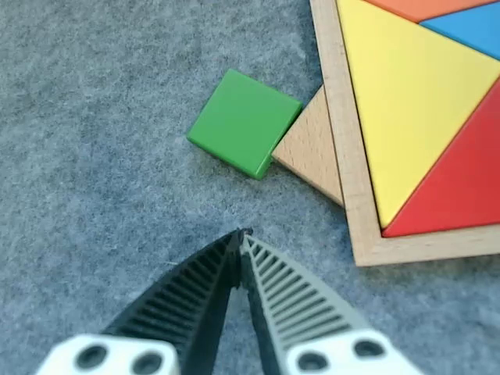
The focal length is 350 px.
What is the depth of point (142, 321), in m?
0.087
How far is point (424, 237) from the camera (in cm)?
12.0
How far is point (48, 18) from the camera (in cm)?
20.1
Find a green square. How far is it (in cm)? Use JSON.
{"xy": [244, 120], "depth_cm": 14.5}
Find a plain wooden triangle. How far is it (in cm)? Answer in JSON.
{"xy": [312, 149], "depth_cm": 13.7}
